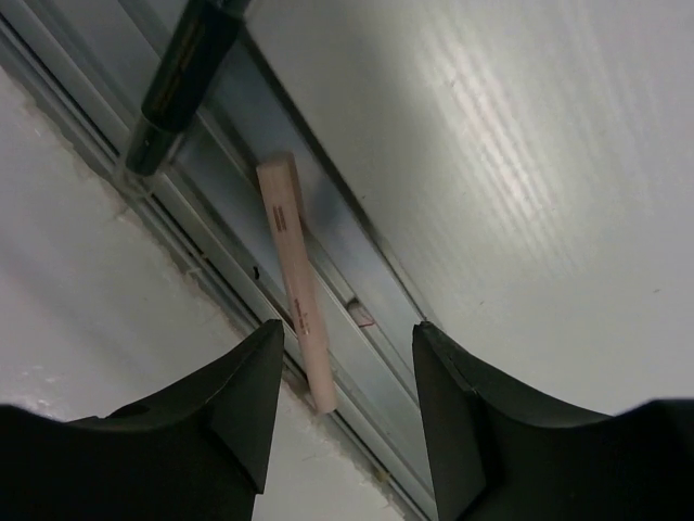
The vector from the black stick at [178, 81] to point [156, 89] has a length of 0.009 m.
The vector from point [628, 487] to the peach stick at [295, 277] has a length of 0.144 m.
The vector from point [242, 136] to point [130, 239] has a length of 0.061 m.
The vector from point [184, 137] to point [38, 358] has a length of 0.133 m.
In this image, the depth of the peach stick at [295, 277] is roughly 0.174 m.
From the lens, the black stick at [178, 81] is about 0.134 m away.
The picture puts point [79, 117] at a depth of 0.150 m.
